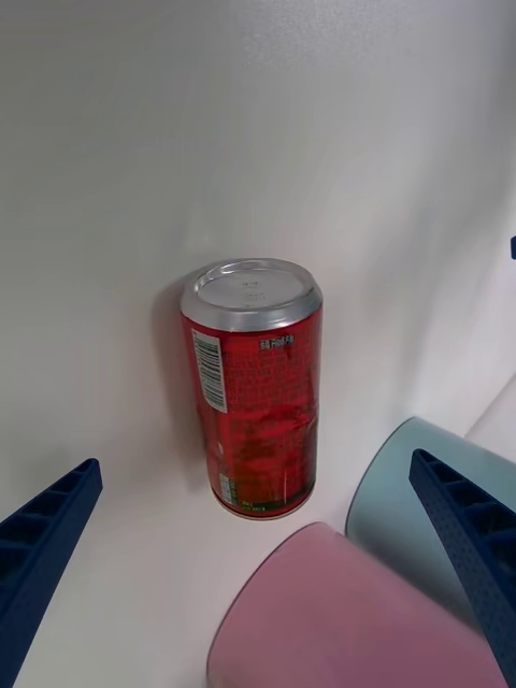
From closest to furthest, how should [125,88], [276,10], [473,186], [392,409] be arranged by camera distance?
[125,88] → [276,10] → [473,186] → [392,409]

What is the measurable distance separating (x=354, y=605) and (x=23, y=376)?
25.8cm

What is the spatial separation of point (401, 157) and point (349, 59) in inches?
2.90

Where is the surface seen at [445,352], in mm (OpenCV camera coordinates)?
(197, 5, 432)

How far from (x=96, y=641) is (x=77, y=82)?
238mm

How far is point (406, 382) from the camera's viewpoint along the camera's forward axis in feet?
1.255

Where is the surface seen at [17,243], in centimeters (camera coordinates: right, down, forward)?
(-6.6, -2.9, 11.7)

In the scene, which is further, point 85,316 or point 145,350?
point 145,350

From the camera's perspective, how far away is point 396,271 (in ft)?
0.941

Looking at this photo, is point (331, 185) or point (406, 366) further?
point (406, 366)

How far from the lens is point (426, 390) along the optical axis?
0.435m

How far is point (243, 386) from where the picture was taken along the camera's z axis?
5.72 inches

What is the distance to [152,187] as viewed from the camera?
140 mm

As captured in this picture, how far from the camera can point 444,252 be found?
1.102 ft

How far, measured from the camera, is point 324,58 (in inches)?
6.79

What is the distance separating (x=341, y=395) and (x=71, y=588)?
19.5cm

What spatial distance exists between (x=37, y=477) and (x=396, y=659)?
0.773 feet

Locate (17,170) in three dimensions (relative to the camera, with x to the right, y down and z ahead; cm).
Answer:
(-6.3, -4.7, 11.1)

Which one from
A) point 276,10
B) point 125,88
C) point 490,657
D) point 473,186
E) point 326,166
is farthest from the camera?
point 473,186

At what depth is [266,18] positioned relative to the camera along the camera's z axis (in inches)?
5.77

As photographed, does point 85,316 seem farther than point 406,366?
No

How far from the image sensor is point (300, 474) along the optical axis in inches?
7.06

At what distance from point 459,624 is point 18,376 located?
31.9cm
